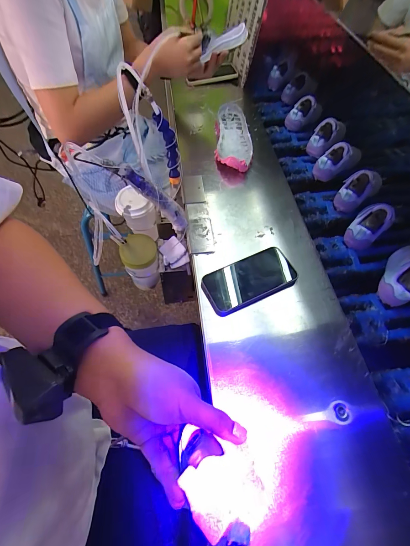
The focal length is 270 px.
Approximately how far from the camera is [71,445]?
318 millimetres

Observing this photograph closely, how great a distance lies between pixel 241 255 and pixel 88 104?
42.5 centimetres

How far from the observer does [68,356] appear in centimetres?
23.1

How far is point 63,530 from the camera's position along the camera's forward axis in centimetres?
28.8

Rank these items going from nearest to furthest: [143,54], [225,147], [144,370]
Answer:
[144,370] → [143,54] → [225,147]

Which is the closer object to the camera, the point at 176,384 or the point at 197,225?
the point at 176,384

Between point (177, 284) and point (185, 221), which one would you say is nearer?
point (185, 221)

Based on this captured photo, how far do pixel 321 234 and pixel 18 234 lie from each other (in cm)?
55.3

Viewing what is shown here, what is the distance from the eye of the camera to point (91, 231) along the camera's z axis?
3.288 feet

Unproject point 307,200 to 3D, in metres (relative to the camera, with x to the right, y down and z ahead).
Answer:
(0.250, -0.177, 0.654)

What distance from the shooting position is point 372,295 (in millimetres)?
520

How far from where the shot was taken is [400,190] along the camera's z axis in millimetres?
678

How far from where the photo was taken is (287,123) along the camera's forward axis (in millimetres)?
787

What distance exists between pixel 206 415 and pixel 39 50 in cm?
68.9

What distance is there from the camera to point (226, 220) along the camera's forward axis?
56.4 centimetres

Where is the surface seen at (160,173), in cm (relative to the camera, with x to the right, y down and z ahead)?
(-14.0, -31.8, 85.5)

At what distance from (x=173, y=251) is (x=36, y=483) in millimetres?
404

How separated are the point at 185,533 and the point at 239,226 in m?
0.528

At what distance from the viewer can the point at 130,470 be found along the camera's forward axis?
463 mm

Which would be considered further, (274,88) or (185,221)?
(274,88)

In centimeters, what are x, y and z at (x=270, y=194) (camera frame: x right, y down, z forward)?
(14.8, -17.8, 60.9)

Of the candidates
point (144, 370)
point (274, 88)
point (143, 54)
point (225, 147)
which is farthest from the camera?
point (274, 88)

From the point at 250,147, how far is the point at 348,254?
347 millimetres
